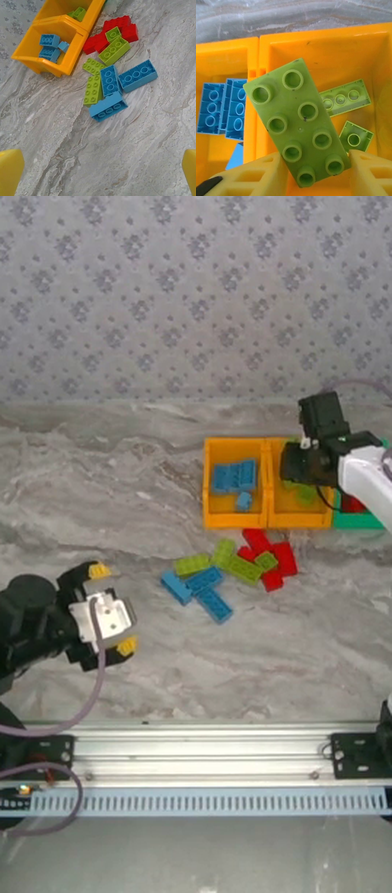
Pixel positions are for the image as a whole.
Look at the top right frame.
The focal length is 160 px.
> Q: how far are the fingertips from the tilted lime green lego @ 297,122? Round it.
1 in.
